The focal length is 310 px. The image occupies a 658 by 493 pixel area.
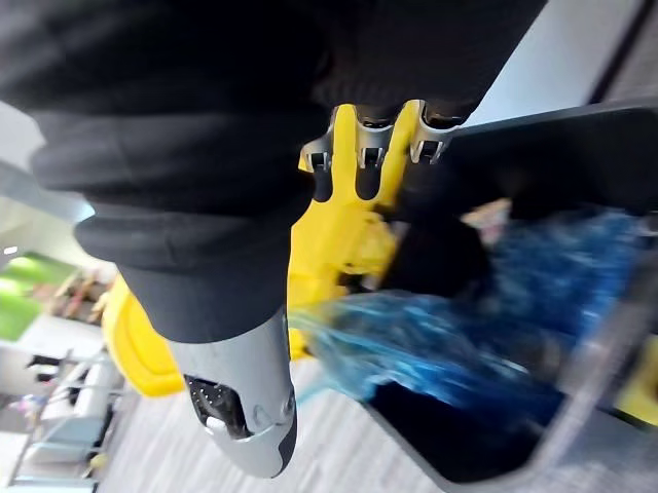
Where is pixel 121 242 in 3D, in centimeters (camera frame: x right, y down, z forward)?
(-3.4, -0.3, 5.3)

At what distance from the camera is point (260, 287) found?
0.201 feet

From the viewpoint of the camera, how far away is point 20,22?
37 mm

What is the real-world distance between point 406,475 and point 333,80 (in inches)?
29.10

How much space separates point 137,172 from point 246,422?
0.056 meters

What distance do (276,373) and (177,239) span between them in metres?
0.039

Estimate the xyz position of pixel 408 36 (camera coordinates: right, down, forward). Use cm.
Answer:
(1.7, -4.4, 6.1)

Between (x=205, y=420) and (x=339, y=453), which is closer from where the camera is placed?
(x=205, y=420)

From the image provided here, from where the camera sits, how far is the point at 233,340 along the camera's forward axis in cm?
6.3

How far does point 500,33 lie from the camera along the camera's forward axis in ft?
0.226

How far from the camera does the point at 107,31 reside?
37mm

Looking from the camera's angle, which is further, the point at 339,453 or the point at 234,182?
the point at 339,453

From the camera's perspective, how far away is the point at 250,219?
54 millimetres

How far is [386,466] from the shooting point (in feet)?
2.168

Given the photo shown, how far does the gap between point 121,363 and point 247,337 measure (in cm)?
39.8

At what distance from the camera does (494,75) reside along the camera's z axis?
0.086m

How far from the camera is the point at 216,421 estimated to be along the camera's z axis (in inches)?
2.78

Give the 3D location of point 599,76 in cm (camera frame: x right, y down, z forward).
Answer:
(55.1, -36.0, 60.2)

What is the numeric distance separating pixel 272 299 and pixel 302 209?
2.0cm

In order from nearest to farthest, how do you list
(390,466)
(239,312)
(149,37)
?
(149,37) → (239,312) → (390,466)

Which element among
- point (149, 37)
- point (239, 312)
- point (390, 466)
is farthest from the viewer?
point (390, 466)

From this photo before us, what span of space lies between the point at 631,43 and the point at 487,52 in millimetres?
836

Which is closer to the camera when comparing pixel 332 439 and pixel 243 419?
pixel 243 419
